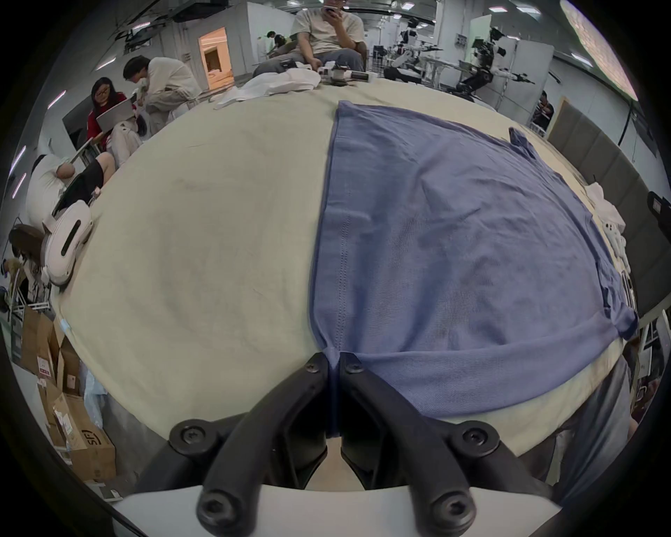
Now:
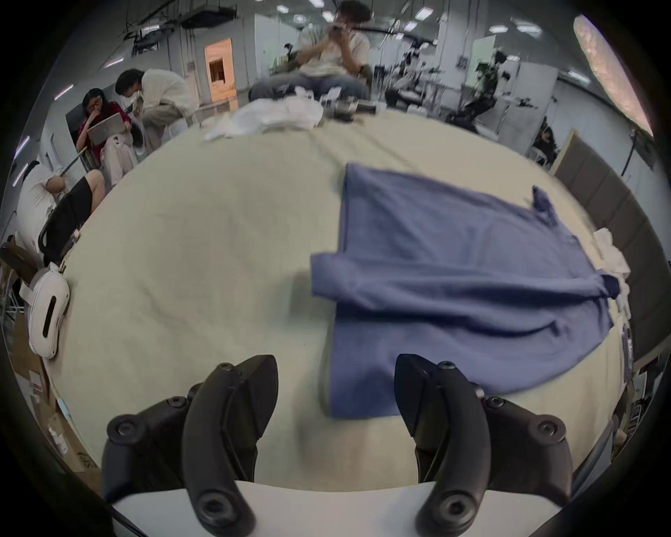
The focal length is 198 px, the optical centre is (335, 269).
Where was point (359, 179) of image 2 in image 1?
[347, 107]
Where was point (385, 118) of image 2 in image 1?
[377, 83]
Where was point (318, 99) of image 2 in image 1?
[315, 69]
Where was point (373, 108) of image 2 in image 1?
[366, 76]
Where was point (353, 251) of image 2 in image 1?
[342, 137]
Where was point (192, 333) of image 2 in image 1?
[220, 184]
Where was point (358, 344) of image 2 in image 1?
[345, 171]
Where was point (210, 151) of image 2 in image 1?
[226, 110]
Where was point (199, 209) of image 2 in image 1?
[225, 135]
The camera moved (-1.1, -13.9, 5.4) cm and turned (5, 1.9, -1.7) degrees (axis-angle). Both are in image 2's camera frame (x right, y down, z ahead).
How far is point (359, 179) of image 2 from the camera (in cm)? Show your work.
In image 1: (347, 107)
Lens distortion: too large to triangulate
Estimated depth ≈ 24.4 cm
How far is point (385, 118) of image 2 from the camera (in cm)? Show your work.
In image 1: (377, 83)
Lens distortion: too large to triangulate
Estimated depth ≈ 52.8 cm
